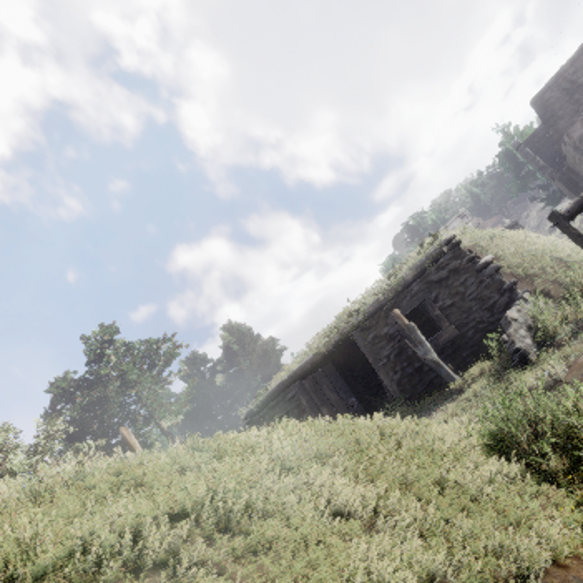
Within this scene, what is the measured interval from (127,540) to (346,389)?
13092mm

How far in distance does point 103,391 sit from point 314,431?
2989cm

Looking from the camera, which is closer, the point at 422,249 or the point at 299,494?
the point at 299,494

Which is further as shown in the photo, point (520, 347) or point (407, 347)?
point (407, 347)

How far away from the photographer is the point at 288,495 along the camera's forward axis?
3800mm

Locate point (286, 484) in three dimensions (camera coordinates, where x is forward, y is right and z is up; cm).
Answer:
(401, -4, -153)

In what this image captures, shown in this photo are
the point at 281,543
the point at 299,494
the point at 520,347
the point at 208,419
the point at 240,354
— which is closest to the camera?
the point at 281,543

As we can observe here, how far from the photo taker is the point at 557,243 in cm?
1571

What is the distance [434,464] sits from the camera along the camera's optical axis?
5.06 meters

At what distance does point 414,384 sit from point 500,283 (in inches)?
128

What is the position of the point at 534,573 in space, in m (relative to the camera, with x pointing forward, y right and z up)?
(3.41, 1.60, -1.89)

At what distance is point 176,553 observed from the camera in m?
3.03

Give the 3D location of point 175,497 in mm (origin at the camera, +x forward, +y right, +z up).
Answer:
(3437, -805, -1427)

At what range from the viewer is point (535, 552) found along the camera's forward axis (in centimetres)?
351

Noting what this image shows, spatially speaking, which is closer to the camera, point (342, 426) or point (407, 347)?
point (342, 426)

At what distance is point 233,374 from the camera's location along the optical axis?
54.2 meters

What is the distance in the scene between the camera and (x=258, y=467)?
4.01m

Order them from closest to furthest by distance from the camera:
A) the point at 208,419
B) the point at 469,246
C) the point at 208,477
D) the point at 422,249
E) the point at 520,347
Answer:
the point at 208,477, the point at 520,347, the point at 469,246, the point at 422,249, the point at 208,419

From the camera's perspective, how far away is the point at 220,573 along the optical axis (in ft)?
9.90

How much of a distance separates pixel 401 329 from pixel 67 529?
38.6 ft

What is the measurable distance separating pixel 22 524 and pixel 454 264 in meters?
11.7

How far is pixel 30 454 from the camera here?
1563 cm

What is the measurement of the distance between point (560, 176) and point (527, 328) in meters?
26.2
